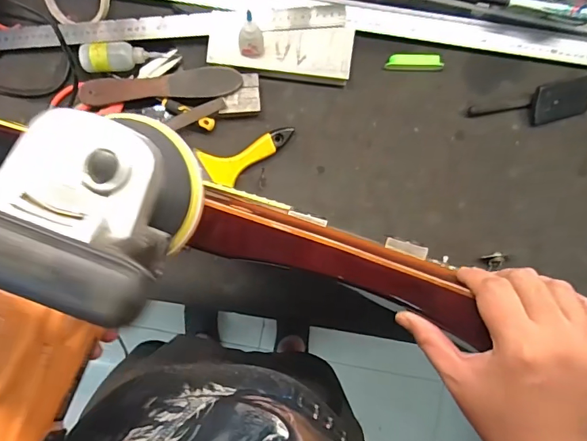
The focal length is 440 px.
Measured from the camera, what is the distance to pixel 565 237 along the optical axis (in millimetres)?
675

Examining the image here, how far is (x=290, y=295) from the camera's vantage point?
1.373 meters

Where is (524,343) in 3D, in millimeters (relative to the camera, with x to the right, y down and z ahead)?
(153, 83, 301)

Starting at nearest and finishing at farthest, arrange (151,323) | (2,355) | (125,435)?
(2,355), (125,435), (151,323)

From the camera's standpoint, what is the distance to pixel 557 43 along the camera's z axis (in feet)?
2.197

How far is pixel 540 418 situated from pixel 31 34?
30.04 inches

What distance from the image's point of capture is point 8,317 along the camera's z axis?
218 mm

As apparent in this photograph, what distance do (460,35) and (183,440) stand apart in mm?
629

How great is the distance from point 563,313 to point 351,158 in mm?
392

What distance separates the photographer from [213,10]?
0.637m

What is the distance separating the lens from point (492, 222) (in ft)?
2.177

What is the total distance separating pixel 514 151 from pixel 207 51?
457 millimetres

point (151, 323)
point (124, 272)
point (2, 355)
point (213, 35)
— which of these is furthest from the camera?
point (151, 323)

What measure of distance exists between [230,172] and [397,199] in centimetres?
24.8

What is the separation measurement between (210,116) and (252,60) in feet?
0.318

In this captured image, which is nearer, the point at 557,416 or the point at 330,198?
the point at 557,416

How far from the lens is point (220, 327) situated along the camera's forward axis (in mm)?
1371

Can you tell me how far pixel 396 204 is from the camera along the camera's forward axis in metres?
0.670

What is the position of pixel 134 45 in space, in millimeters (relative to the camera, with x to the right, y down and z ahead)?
(-228, -247, 637)

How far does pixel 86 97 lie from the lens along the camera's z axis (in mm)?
627

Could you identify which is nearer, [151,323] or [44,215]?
[44,215]

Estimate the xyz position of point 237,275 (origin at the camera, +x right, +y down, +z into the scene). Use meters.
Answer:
(-0.083, 0.081, 0.635)

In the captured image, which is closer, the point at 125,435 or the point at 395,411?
the point at 125,435
